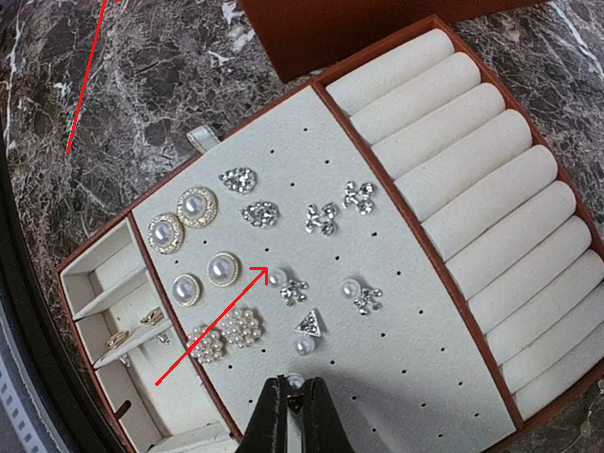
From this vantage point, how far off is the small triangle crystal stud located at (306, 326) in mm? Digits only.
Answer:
100
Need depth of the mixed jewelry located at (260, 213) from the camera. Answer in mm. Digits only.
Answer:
108
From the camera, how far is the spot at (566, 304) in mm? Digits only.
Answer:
83
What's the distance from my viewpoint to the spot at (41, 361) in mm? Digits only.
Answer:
156
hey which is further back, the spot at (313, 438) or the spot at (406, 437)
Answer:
spot at (406, 437)
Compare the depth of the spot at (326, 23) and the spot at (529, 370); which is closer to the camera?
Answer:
spot at (529, 370)
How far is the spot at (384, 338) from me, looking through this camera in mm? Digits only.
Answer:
94
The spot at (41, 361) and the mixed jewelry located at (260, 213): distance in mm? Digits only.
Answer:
187
